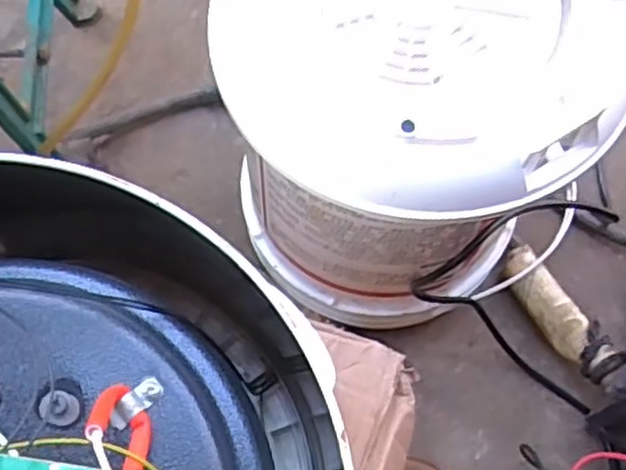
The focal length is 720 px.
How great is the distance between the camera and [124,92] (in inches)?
29.93

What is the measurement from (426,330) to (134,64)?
1.339ft

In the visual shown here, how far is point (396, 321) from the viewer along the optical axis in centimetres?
64.7

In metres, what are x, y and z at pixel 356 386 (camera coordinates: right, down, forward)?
(0.029, 0.103, 0.484)

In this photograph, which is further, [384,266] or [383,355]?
[384,266]

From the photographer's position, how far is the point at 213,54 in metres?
0.465

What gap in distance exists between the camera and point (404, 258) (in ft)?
1.769

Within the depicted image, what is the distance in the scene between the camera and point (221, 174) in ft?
2.385

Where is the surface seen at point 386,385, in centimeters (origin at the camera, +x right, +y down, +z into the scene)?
(4.9, 10.1, 47.8)

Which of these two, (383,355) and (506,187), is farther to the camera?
(383,355)

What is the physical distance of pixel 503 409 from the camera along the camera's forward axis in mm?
665

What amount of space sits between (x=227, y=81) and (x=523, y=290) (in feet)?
1.217

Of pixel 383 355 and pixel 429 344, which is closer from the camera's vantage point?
pixel 383 355

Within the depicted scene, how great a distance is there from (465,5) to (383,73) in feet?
0.226

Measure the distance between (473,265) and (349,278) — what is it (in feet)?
0.428

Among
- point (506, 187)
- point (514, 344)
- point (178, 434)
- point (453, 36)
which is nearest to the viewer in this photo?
point (178, 434)

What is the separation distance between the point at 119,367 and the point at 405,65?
0.901 feet

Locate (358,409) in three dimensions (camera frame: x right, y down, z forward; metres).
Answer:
(0.030, 0.117, 0.476)

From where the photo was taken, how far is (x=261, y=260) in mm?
676

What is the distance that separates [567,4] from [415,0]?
0.299ft

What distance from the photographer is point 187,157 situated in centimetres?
74.4

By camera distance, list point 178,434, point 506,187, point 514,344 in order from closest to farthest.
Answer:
1. point 178,434
2. point 506,187
3. point 514,344

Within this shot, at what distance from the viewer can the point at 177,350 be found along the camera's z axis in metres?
0.293
